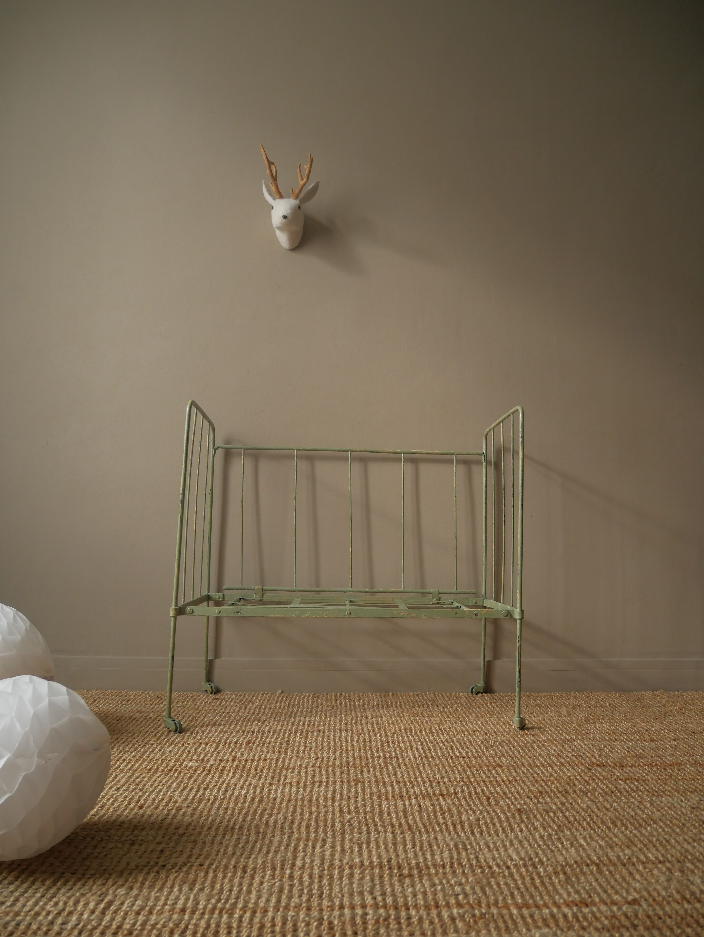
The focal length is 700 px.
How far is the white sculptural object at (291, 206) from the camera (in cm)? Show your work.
Edges: (262, 145), (290, 249)
Physical size: about 27.8 cm
Size in the image = sqrt((290 - 262)^2 + (249 - 145)^2) = 108 px
Distance from the camera = focal length * physical size / size in the image = 700 * 27.8 / 108 = 180.2 cm
